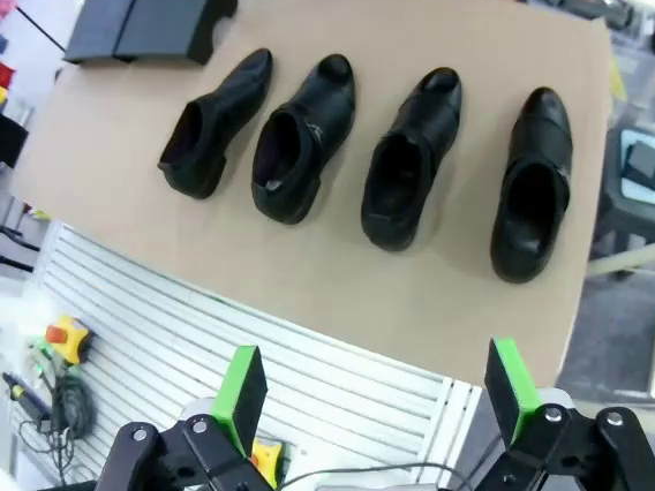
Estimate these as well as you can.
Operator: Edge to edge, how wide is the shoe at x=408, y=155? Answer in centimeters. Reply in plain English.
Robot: Close to 7.7 cm.
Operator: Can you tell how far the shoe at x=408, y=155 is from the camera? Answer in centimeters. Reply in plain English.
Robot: Looks like 49.9 cm.
